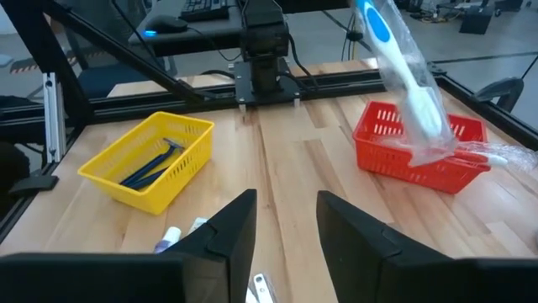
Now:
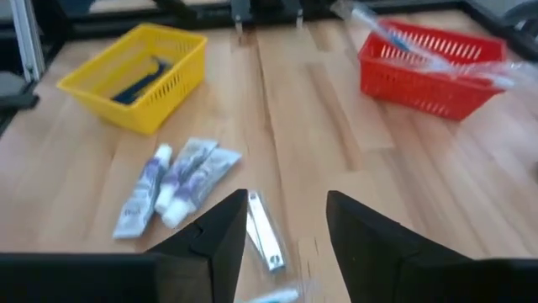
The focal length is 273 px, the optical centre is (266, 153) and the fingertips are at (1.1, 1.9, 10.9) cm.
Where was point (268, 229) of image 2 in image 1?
out of view
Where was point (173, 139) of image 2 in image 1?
[181, 219]
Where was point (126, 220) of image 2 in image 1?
out of view
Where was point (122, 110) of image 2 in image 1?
[135, 195]
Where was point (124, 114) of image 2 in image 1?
[137, 198]
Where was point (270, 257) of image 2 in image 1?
out of view
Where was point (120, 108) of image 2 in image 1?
[134, 193]
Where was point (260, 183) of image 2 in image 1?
[265, 265]
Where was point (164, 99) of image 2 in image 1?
[174, 181]
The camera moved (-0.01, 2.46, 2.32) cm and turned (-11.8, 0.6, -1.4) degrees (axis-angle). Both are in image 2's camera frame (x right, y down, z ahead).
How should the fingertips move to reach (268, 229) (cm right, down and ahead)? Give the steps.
Match in image 1: out of view, so can't triangulate
Depth by eye ≈ 24.0 cm
Right of the camera = (x - centre x) * depth / focal length = (268 - 266) * 24.0 / 273 = 0.2 cm
Down from the camera = (y - centre y) * depth / focal length = (229 - 153) * 24.0 / 273 = 6.7 cm
From the fingertips = (right, down, depth) - fingertips = (0.2, 6.7, 24.0) - (1.1, 1.9, 10.9) = (-0.9, 4.8, 13.1) cm
If I closed now, would that point be between the fingertips? no
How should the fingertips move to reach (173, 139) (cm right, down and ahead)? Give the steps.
Match in image 1: (181, 219)
Lens distortion: small
With the camera's turn undone = (181, 219) rotated by (11.8, -0.6, 1.4) degrees = (179, 160)
Shift in y = 160 - 139 = 21 px
Pixels from centre = 160 - 153 = 7 px
Depth = (focal length * move down - pixels from centre * move ahead) / shift = (273 * 2.46 - 7 * 2.32) / 21 = (671.58 - 16.24) / 21 = 655.34 / 21 = 31.2 cm
Right of the camera = (x - centre x) * depth / focal length = (173 - 266) * 31.2 / 273 = -10.6 cm
Down from the camera = (y - centre y) * depth / focal length = (139 - 153) * 31.2 / 273 = -1.6 cm
From the fingertips = (right, down, depth) - fingertips = (-10.6, -1.6, 31.2) - (1.1, 1.9, 10.9) = (-11.7, -3.5, 20.3) cm
If I closed now, would that point be between the fingertips? no
